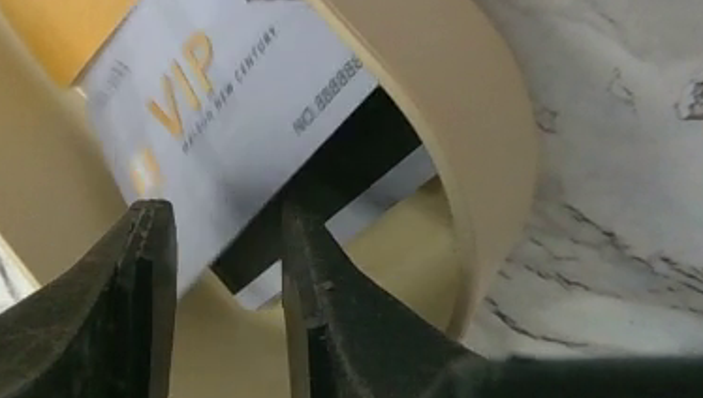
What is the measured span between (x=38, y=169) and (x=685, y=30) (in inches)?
5.25

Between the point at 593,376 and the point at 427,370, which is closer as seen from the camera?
the point at 593,376

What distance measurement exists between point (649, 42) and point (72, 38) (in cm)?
11.9

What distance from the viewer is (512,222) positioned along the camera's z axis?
0.130 m

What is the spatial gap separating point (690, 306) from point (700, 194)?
0.022 metres

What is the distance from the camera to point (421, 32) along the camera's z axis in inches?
4.58

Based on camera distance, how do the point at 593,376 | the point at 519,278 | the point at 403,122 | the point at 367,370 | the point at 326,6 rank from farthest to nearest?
the point at 519,278 > the point at 403,122 > the point at 326,6 > the point at 367,370 > the point at 593,376

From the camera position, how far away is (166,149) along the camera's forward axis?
173mm

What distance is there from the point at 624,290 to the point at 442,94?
65mm

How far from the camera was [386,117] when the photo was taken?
0.147 m

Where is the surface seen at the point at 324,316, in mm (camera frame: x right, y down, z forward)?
(-3, 13, 91)

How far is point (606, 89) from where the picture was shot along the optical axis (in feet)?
0.463

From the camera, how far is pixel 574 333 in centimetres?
16.7

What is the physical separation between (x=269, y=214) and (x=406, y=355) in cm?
9.2

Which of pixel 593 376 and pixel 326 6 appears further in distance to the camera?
pixel 326 6

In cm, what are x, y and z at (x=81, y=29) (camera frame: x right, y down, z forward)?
(-6.1, -3.8, 17.5)

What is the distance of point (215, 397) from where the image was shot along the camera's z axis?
168 mm

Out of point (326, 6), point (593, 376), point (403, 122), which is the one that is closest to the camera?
point (593, 376)

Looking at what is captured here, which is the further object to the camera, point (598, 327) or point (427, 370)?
point (598, 327)

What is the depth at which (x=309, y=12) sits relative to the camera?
140mm

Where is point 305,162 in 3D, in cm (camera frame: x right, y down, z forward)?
(-0.9, -0.7, 15.7)

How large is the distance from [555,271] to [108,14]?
0.106m

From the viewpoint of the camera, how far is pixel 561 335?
0.168m
